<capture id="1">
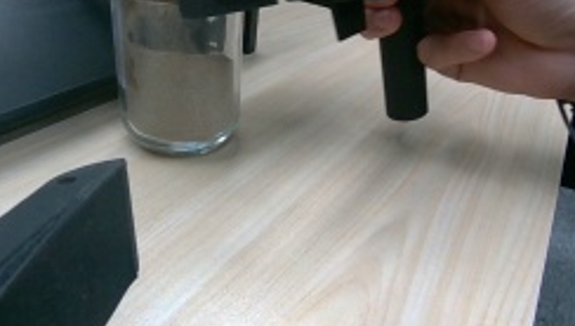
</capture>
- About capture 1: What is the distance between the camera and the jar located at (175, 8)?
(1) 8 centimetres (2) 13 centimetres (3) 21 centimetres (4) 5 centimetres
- 3
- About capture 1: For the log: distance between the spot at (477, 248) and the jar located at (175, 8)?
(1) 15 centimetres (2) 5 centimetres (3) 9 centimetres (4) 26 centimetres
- 1
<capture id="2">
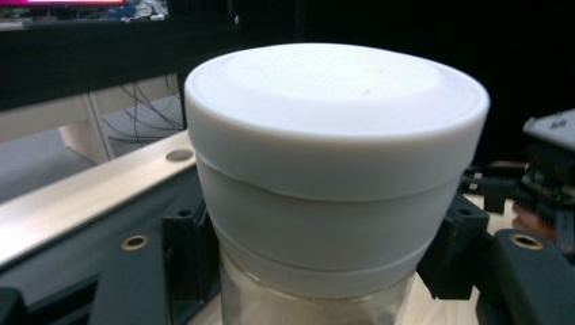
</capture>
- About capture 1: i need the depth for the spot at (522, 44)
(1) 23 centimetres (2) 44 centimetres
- 1
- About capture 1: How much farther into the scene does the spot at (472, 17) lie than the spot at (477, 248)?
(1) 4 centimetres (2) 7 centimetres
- 1
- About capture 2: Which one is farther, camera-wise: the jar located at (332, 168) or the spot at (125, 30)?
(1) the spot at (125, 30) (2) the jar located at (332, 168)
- 1
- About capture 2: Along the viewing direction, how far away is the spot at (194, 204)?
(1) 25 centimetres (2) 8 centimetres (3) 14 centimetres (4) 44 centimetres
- 2
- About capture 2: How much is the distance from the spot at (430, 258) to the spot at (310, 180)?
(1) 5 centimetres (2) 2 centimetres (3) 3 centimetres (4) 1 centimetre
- 1
